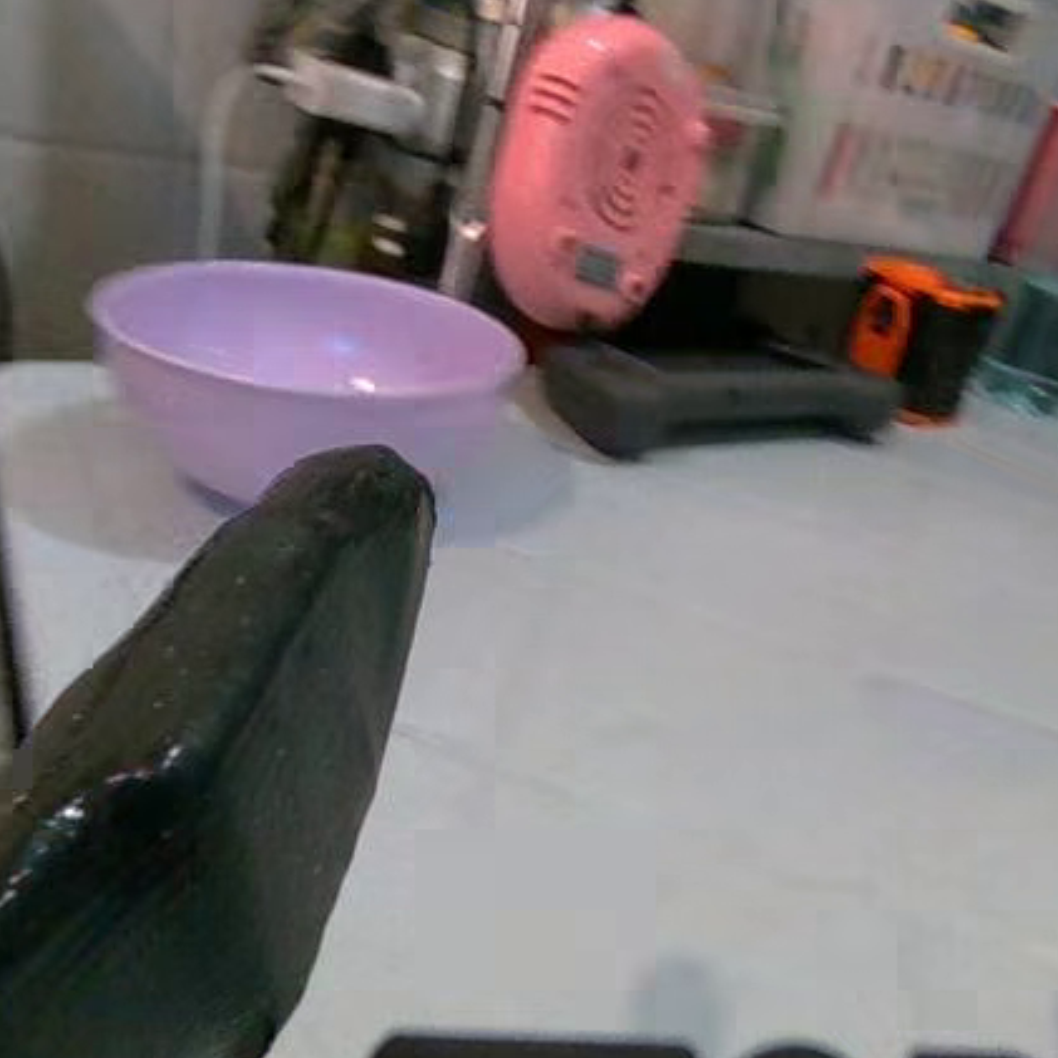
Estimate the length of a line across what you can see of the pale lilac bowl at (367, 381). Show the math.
True size: about 12.6 cm
Opposite edges: (119, 381), (511, 381)
Size in the image = 511 - 119 = 392 px
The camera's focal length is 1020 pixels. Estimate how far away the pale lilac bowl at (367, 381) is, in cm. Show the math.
Depth = focal length * true size / size in the image = 1020 * 12.6 / 392 = 32.8 cm
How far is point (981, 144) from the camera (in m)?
0.708
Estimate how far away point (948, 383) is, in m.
0.639
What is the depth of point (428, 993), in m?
0.202
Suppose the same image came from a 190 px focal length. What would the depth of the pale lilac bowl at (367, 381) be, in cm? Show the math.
Depth = focal length * true size / size in the image = 190 * 12.6 / 392 = 6.1 cm
